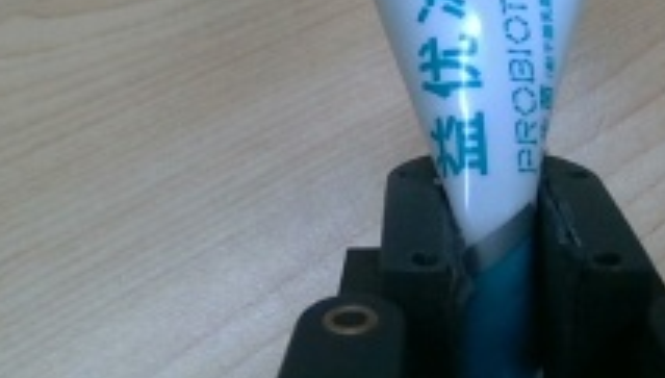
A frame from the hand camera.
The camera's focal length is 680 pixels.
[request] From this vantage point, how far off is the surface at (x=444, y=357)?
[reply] 0.079 m
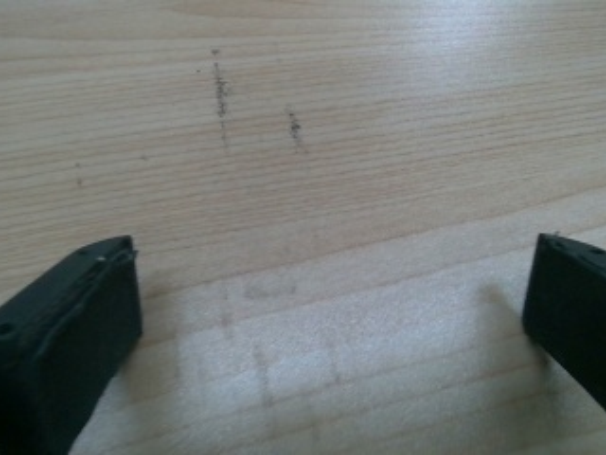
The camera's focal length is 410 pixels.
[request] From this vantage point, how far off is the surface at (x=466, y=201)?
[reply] 0.114 m
